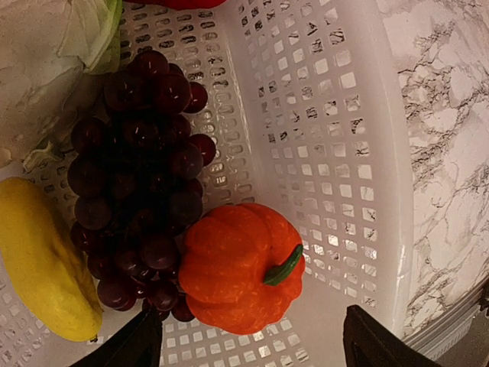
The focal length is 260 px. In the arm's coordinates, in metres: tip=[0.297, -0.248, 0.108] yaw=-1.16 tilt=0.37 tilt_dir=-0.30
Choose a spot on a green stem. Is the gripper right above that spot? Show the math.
Green stem: pixel (277, 274)
Going straight down, the gripper lands at: (237, 289)
Gap right in the picture ~ 0.021 m
Gap up in the picture ~ 0.003 m
Picture right, in the arm's axes = (cos(yaw), sin(yaw)) = (cos(-1.16), sin(-1.16)) = (0.399, -0.917)
Picture up, in the arm's axes = (-sin(yaw), cos(yaw)) = (0.917, 0.399)
Move = gap right * picture right + gap up * picture up = 0.021 * (0.399, -0.917) + 0.003 * (0.917, 0.399) = (0.011, -0.018) m
New position = tip + move = (0.297, -0.248) + (0.011, -0.018) = (0.308, -0.266) m
Distance to move = sqrt(0.011**2 + (-0.018)**2) = 0.021 m
Lined up (within 0.02 m)? 0.021 >= 0.02, so no
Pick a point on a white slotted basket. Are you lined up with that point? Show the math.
White slotted basket: pixel (302, 115)
Going straight down, the gripper lands at: (237, 289)
Gap right in the picture ~ 0.041 m
Gap up in the picture ~ 0.085 m
Picture right, in the arm's axes = (cos(yaw), sin(yaw)) = (cos(-1.16), sin(-1.16)) = (0.399, -0.917)
Picture up, in the arm's axes = (-sin(yaw), cos(yaw)) = (0.917, 0.399)
Move = gap right * picture right + gap up * picture up = 0.041 * (0.399, -0.917) + 0.085 * (0.917, 0.399) = (0.094, -0.004) m
New position = tip + move = (0.297, -0.248) + (0.094, -0.004) = (0.391, -0.252) m
Distance to move = sqrt(0.094**2 + (-0.004)**2) = 0.094 m
Lined up (within 0.02 m)? 0.094 >= 0.02, so no
